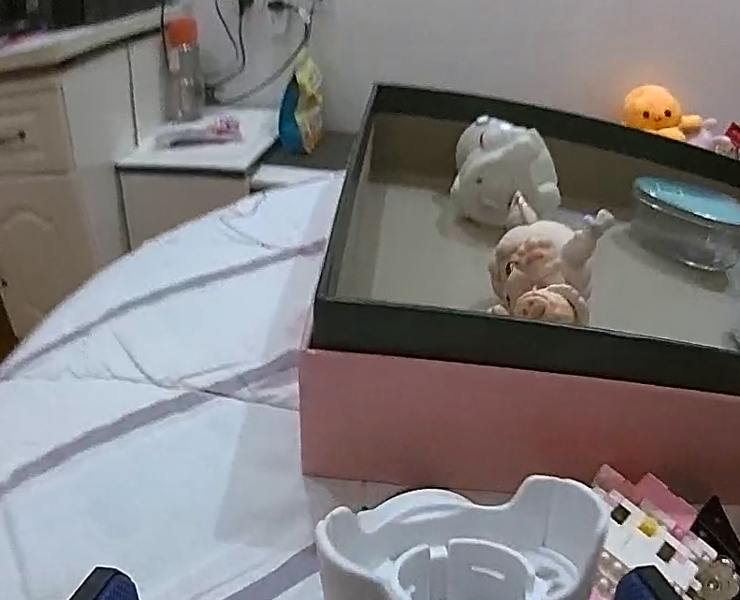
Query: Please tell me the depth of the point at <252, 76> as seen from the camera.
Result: I'd say 135.0 centimetres.
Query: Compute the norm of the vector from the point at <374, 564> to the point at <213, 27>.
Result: About 145.2 centimetres.
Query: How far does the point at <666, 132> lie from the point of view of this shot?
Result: 108.8 centimetres or so.
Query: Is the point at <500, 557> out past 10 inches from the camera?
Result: nope
